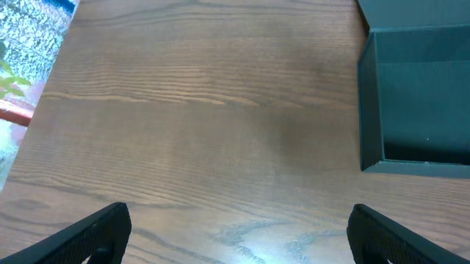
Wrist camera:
**How far must the end effector move forward until its tips are level with the box at (413, 66)?**
309 mm from the fingertips.

**In the photo, does the box at (413, 66) appear to the left of the hand?**
no

**Compute the up-down displacement of the box at (413, 66) from the gripper's pointing axis in the gripper frame.**
Go 2 mm up.

